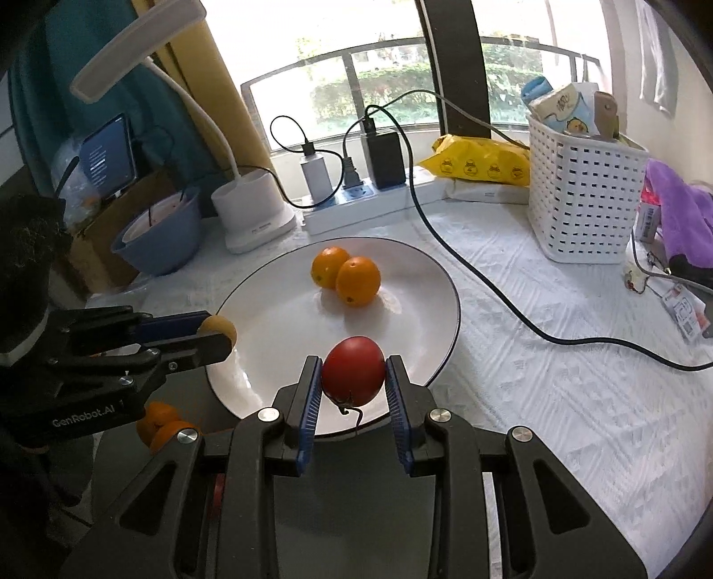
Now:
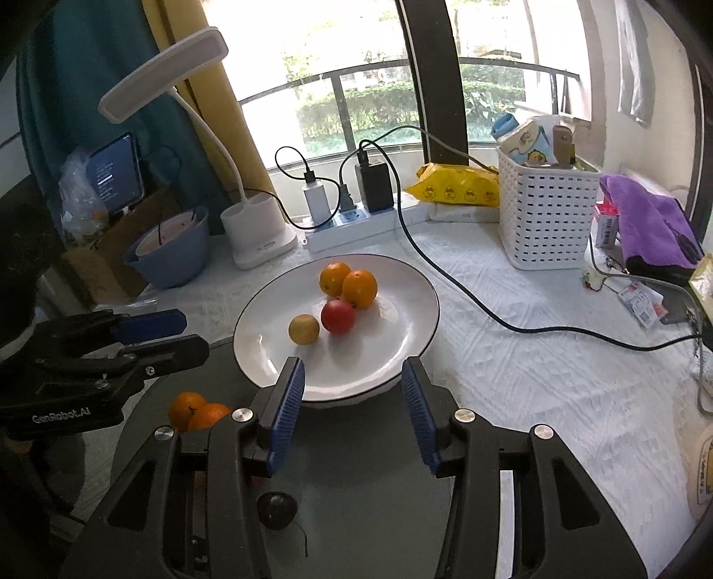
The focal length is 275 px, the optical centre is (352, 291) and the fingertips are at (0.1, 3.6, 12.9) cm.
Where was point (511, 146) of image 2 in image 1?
[547, 110]
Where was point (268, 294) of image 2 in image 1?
[254, 283]
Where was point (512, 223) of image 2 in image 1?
[546, 205]
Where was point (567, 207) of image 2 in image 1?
[613, 190]
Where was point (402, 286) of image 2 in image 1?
[413, 279]
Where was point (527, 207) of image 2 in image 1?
[568, 185]
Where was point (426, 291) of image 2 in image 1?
[442, 285]
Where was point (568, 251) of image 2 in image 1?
[610, 243]
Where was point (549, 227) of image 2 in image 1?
[592, 213]
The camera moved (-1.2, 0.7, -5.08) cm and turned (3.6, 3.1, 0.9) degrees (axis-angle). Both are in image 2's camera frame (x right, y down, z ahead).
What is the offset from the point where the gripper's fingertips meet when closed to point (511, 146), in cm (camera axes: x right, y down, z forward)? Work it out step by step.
Match in image 1: (547, 110)
Lens distortion: too large to triangulate
Estimated depth ≈ 20.3 cm
Right of the camera ≈ 15.1 cm
Down from the camera ≈ -13.9 cm
From the fingertips = (right, down, depth) - fingertips = (15.1, -13.9, 20.3) - (0.1, 3.6, 12.9) = (15.0, -17.5, 7.4) cm
Between the fingers? no
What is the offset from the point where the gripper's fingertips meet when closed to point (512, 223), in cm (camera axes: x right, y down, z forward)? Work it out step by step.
Match in image 1: (546, 205)
Lens distortion: too large to triangulate
Estimated depth ≈ 25.2 cm
Right of the camera ≈ 17.1 cm
Down from the camera ≈ -7.3 cm
From the fingertips = (right, down, depth) - fingertips = (17.1, -7.3, 25.2) - (0.1, 3.6, 12.9) = (17.0, -10.9, 12.3) cm
Between the fingers? no
